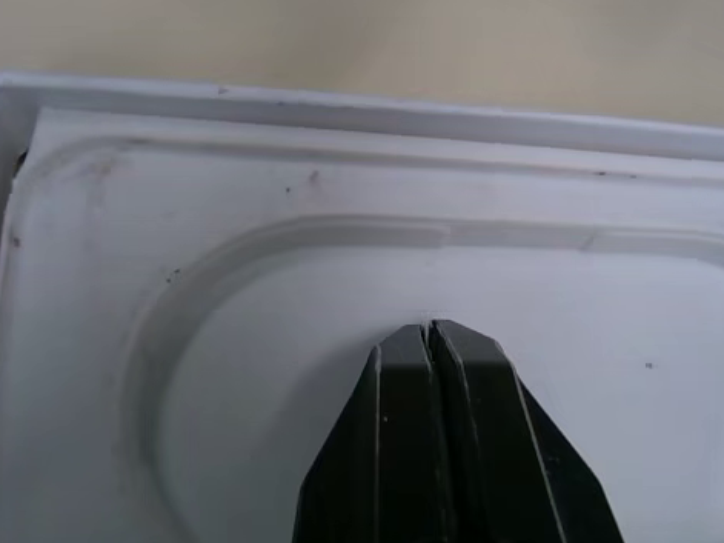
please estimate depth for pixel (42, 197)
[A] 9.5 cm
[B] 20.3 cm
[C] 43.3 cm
A
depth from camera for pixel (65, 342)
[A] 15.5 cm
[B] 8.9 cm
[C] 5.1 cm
B
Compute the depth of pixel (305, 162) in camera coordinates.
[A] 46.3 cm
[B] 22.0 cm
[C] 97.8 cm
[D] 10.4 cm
D
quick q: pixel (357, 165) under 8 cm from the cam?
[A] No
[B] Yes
A
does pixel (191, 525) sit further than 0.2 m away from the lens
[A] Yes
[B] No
B
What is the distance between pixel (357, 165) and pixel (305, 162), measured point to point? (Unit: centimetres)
0.9 cm
